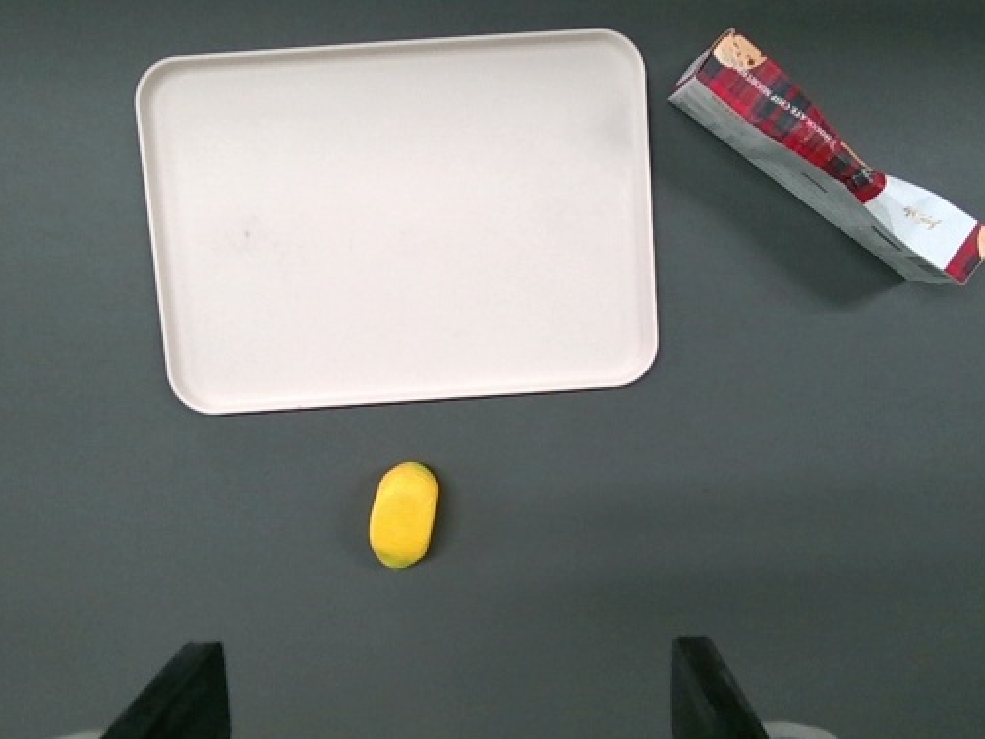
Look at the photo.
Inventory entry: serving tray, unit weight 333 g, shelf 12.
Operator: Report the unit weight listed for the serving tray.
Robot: 333 g
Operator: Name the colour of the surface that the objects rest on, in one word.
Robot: Grey
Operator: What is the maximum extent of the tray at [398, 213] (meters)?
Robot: 0.382 meters
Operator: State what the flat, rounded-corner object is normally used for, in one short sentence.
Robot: It is used for carrying or serving items.
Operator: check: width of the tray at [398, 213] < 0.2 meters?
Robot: No
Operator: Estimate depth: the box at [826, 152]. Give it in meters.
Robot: 0.498 meters
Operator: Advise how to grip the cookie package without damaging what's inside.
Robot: Gently, without crushing it
